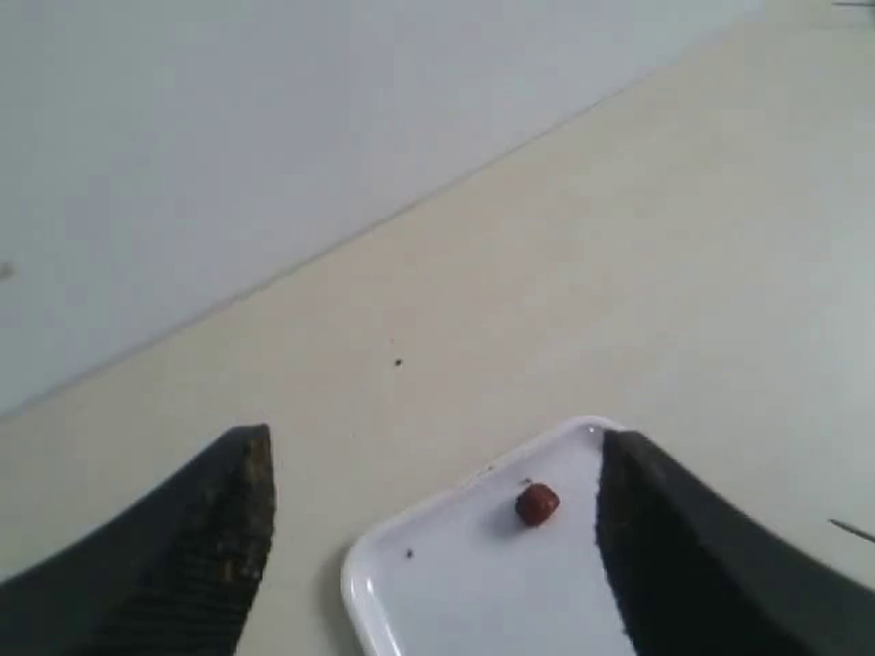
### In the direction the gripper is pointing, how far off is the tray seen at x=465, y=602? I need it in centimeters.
Estimated 18.8 centimeters.

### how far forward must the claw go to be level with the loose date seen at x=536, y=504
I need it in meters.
Something like 0.213 meters.

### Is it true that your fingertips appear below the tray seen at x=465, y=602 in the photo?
No.

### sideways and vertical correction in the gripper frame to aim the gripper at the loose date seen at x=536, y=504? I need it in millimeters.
It's 55 millimeters to the right and 170 millimeters down.

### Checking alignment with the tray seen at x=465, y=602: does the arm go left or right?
My answer: right.

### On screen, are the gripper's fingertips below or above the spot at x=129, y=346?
In the frame, the gripper's fingertips are below the spot at x=129, y=346.

